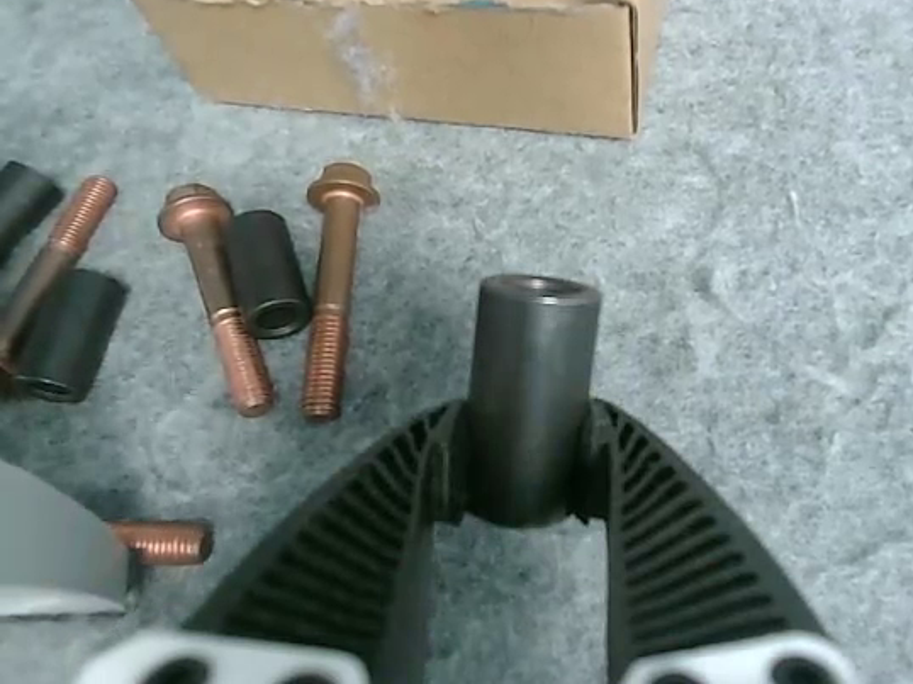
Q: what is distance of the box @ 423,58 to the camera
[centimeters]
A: 21.7 cm or so.
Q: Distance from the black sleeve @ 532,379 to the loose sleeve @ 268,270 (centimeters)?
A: Close to 12.1 cm.
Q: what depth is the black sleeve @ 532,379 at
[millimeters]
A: 117 mm or so.
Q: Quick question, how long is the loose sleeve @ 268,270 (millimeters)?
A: Best guess, 38 mm.
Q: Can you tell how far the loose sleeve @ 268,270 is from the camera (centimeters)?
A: Close to 20.9 cm.
